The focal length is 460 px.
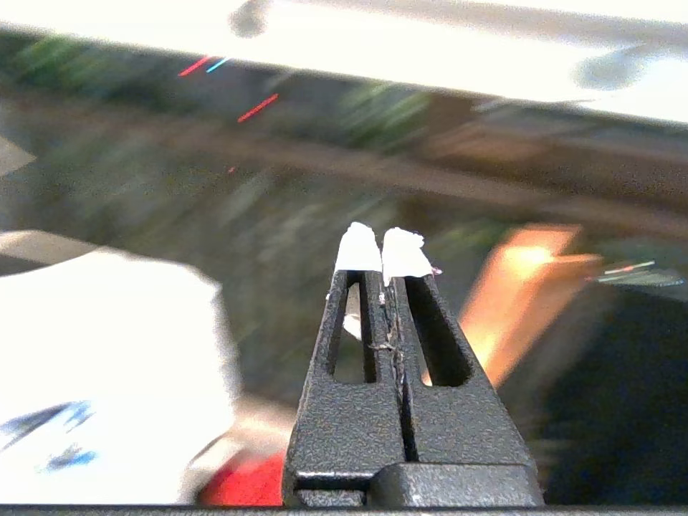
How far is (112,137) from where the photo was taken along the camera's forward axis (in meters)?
1.020

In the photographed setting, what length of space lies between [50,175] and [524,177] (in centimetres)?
107.5

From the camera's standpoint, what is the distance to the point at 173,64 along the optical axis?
0.904 metres

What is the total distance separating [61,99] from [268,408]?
0.967m

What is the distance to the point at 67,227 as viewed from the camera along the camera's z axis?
1204 millimetres

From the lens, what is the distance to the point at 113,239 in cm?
117.3

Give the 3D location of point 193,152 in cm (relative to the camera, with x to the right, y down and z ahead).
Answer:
(-32.6, -22.8, 98.8)

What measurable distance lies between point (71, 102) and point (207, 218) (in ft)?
1.280

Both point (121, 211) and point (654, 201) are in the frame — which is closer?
point (654, 201)

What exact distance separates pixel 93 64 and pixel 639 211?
1.099 meters

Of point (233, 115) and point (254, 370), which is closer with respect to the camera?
point (233, 115)

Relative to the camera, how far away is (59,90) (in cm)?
100.3

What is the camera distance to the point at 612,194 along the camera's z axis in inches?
31.92

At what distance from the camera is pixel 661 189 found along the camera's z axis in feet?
2.581

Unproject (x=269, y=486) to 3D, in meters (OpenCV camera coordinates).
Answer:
(-0.176, 0.536, 1.077)

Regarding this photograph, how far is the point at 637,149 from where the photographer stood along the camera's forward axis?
29.36 inches

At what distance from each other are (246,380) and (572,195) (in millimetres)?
1001

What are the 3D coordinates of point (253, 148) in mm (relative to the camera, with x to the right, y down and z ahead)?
(-190, -227, 956)

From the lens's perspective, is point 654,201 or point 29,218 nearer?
point 654,201

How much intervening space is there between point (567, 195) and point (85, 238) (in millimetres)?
1145

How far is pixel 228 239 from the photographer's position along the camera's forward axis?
3.531ft
